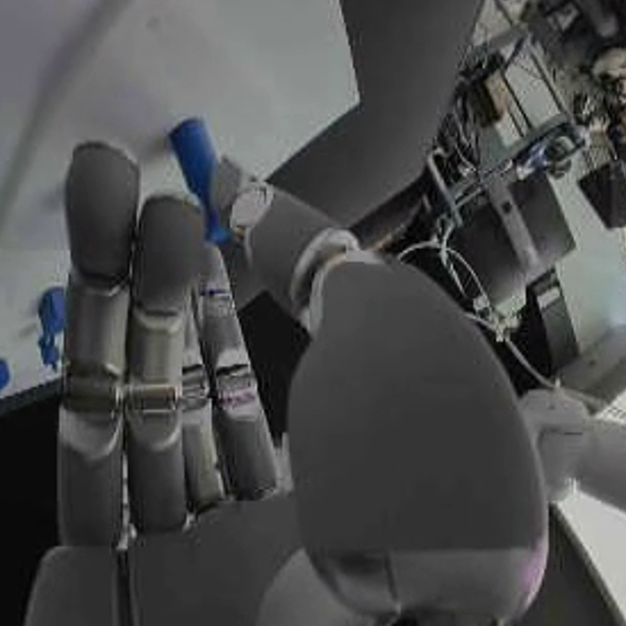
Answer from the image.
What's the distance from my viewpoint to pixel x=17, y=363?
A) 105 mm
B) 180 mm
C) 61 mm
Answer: B)
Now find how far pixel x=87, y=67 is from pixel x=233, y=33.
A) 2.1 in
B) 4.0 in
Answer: A)
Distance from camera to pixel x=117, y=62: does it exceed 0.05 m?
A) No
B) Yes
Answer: B)
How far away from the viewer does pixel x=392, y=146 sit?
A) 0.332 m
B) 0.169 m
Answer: A)
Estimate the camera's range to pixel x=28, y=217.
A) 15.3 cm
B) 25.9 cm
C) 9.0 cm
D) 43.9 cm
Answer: C)
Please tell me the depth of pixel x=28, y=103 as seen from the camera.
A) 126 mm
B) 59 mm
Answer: B)
